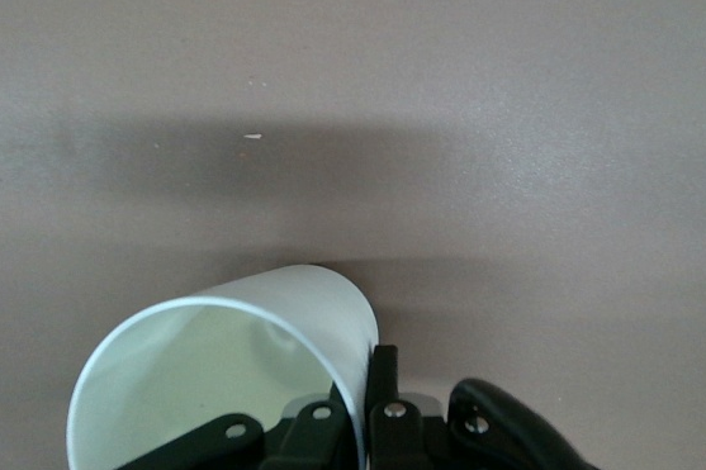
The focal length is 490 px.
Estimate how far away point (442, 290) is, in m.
0.196
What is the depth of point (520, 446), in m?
0.101
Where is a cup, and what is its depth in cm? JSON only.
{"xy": [250, 345], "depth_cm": 19.4}
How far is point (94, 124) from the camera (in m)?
0.193
